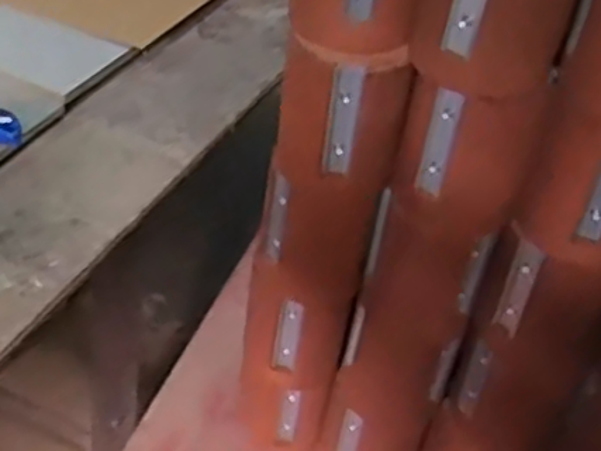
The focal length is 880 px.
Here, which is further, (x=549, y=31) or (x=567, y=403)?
(x=567, y=403)

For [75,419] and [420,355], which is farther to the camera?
[75,419]

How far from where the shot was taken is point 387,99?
0.52m

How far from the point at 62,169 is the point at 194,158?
0.10 m

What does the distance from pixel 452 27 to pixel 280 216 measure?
0.19 m

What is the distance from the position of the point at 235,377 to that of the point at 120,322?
282mm

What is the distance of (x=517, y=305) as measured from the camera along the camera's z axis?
59.5 centimetres

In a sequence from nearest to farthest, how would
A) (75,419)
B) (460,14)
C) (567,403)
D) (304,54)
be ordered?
(460,14), (304,54), (567,403), (75,419)

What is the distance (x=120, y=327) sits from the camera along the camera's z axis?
1019 millimetres

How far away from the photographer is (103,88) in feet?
2.44

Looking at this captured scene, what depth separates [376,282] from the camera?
0.62 m

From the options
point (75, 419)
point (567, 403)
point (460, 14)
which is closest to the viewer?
point (460, 14)

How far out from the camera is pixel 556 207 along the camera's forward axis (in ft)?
1.77

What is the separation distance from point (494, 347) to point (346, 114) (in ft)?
0.69

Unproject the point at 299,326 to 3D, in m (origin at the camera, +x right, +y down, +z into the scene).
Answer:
(-0.002, 0.074, 0.657)

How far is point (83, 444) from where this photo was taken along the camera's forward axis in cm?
110.2

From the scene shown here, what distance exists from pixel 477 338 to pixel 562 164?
0.16m

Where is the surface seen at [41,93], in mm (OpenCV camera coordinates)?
(-211, -107, 694)

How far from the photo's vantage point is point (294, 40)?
0.53 metres

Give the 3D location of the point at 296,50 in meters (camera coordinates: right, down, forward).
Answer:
(-0.003, -0.106, 0.528)

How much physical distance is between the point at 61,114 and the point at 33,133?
0.03 meters

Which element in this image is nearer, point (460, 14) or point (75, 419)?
point (460, 14)

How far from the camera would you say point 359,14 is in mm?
497
